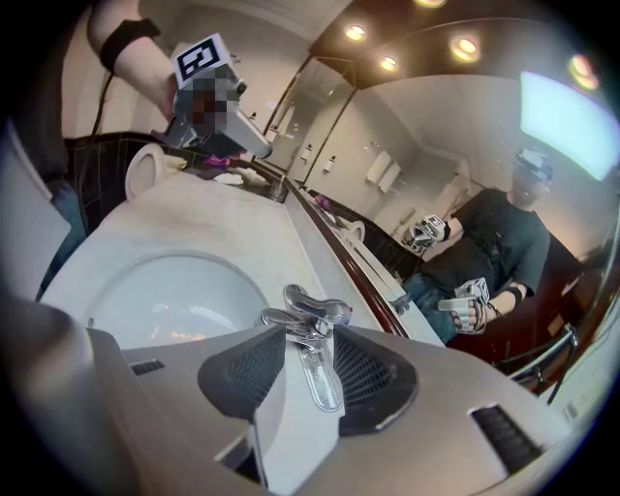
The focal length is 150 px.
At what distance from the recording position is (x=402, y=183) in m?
1.61

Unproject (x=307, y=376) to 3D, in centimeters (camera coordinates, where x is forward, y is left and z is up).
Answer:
(20.0, 0.6, -20.9)

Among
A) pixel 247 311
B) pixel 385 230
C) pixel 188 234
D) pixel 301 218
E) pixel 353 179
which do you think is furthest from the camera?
pixel 385 230

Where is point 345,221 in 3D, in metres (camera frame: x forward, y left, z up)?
(1.701, -0.407, 0.355)

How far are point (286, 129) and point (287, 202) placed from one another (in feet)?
2.81

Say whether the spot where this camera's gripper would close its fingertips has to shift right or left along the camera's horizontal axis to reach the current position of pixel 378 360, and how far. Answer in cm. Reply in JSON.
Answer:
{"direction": "right", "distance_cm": 4.1}

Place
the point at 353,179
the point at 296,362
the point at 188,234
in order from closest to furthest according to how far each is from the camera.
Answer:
the point at 296,362, the point at 188,234, the point at 353,179

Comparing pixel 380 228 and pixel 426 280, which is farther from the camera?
pixel 380 228

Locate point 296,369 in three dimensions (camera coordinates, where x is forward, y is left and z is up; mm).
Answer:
(205, 24, -199)

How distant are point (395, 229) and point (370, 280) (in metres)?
1.69

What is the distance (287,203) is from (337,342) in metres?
0.81

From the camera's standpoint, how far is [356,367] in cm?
7.7

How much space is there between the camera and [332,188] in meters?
1.49

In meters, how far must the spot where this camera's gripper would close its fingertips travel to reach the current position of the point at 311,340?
0.14

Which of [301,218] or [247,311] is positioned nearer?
[247,311]

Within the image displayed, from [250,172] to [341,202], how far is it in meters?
1.07

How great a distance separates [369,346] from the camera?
72mm

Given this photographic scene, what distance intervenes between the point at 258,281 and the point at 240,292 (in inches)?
1.84

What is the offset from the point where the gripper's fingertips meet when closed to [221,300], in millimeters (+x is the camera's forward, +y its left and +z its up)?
(145, 168, -44)

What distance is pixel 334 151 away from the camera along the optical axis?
1244mm

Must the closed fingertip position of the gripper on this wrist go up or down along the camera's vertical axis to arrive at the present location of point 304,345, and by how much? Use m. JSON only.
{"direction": "down", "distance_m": 0.124}

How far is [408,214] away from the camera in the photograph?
154.1 centimetres

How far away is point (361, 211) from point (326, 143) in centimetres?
93.6

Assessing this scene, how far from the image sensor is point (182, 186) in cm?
46.5

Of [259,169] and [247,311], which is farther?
[259,169]

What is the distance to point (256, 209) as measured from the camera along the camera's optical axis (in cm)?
62.4

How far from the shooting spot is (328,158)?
1275 millimetres
